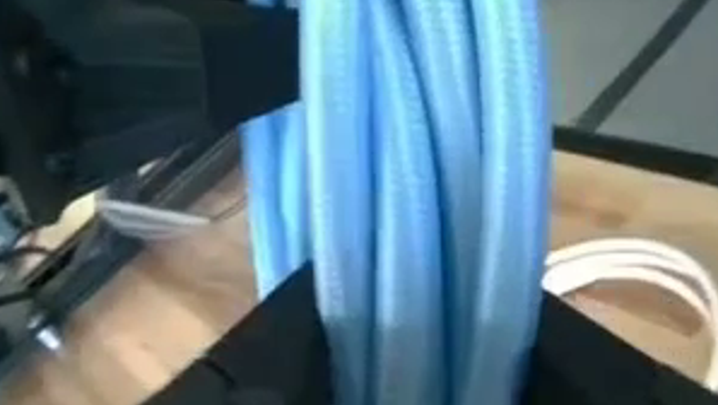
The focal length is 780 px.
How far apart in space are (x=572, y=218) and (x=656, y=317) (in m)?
0.094

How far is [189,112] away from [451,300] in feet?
0.296

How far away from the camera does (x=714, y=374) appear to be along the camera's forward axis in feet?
1.131

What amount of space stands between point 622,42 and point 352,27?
1.853m

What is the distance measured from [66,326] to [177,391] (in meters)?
0.625

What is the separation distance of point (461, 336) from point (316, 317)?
1.6cm

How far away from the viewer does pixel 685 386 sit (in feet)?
0.229

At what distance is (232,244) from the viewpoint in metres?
0.629

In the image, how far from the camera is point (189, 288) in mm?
608

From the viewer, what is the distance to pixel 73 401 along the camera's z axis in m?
0.563

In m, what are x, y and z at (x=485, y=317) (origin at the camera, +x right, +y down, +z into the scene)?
(0.013, 0.011, 0.079)

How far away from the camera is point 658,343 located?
383mm

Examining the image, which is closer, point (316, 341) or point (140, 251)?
point (316, 341)

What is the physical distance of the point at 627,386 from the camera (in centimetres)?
7.0

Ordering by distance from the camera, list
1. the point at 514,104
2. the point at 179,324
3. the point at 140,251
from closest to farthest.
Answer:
the point at 514,104, the point at 179,324, the point at 140,251

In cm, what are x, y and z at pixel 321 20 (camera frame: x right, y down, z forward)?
(-0.4, -1.9, 7.9)

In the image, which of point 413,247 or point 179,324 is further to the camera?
point 179,324

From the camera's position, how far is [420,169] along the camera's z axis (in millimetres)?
79

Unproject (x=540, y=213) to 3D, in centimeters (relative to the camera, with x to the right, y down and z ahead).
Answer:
(1.8, 0.1, 7.8)

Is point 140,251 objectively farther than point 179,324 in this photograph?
Yes

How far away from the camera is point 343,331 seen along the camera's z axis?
3.28 inches

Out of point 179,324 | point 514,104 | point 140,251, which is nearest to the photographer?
point 514,104

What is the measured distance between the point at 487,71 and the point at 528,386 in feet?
0.111
